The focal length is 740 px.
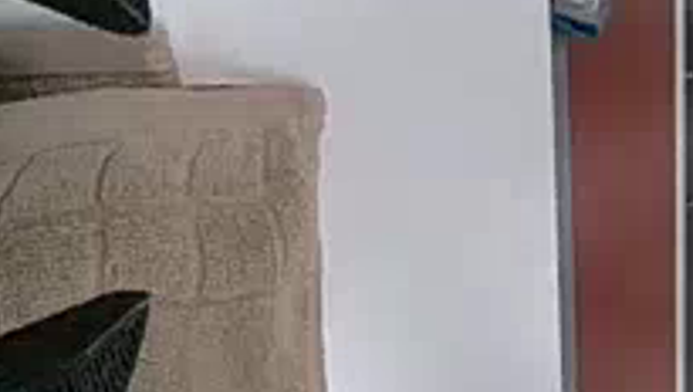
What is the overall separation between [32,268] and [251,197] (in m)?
0.07

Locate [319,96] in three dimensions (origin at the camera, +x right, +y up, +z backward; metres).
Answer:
(-0.010, 0.038, -0.280)

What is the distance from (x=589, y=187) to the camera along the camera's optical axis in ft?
7.32

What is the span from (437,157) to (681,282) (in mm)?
2844

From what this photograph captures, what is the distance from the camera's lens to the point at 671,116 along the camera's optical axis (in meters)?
2.67

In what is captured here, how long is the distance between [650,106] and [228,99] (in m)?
2.57

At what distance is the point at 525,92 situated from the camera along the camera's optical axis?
0.38 metres

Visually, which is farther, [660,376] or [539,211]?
[660,376]

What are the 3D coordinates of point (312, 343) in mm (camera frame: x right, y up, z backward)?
(-12, -55, -282)

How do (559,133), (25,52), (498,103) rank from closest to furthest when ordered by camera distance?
(25,52) → (498,103) → (559,133)

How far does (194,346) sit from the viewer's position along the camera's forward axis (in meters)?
0.25

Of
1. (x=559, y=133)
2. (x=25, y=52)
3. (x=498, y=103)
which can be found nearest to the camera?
(x=25, y=52)

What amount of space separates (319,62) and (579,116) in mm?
2002

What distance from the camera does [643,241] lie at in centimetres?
257.4

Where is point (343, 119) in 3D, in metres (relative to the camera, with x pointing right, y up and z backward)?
(-0.001, 0.031, -0.295)

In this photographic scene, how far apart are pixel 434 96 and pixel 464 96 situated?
22mm

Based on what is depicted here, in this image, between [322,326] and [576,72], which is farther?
[576,72]

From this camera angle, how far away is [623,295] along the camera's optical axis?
2.48 meters

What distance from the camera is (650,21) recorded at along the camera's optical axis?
97.64 inches

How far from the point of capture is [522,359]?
40.9 centimetres

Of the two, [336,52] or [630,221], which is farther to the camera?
[630,221]

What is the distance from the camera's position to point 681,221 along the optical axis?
2787 millimetres
